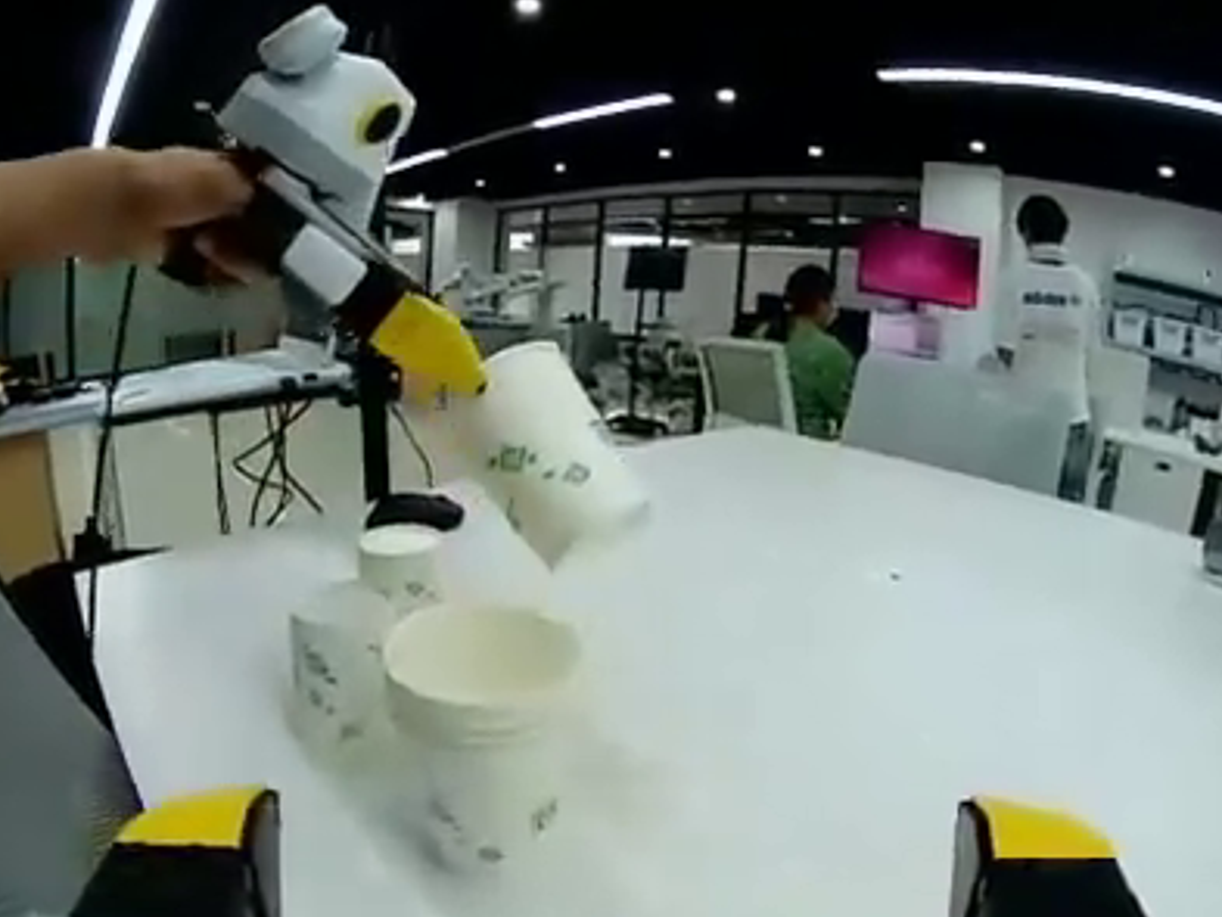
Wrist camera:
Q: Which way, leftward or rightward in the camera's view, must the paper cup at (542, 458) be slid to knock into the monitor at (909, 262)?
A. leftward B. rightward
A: B. rightward
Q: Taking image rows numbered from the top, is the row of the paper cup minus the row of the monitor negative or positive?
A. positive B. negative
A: A. positive
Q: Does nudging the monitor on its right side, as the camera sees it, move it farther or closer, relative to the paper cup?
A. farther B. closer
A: B. closer
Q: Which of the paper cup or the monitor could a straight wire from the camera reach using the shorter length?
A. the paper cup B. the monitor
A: A. the paper cup
